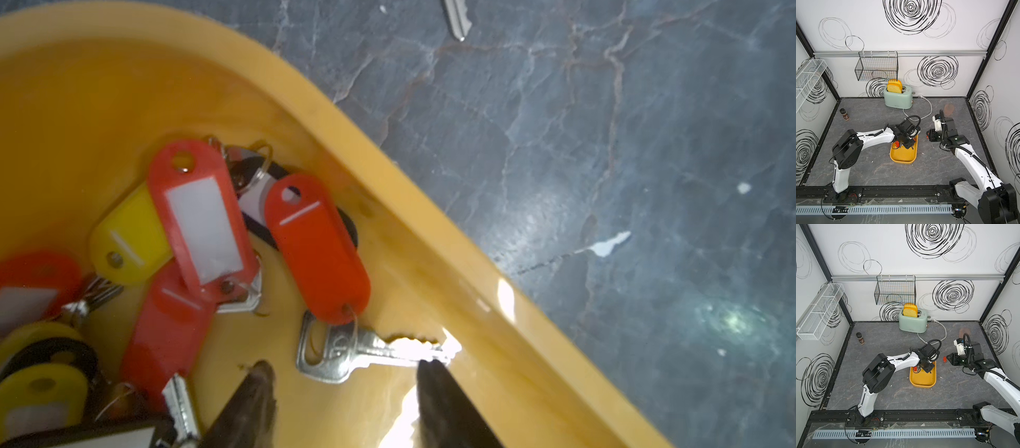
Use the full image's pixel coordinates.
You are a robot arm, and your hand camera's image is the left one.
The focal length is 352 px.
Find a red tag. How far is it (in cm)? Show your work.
Position in the image: (317, 250)
Endpoints: (282, 178), (353, 319)
Size in pixels = √((353 − 282)² + (319 − 178)²) = 158 px
Physical size ≈ 4.8 cm
Distance = focal length × physical size / size in pixels = 352 × 4.8 / 158 = 10.7 cm
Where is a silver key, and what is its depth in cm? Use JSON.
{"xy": [358, 351], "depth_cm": 11.9}
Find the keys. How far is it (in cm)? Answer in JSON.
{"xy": [200, 233], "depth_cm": 10.4}
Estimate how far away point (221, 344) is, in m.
0.118
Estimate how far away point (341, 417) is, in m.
0.122
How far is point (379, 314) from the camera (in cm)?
12.1
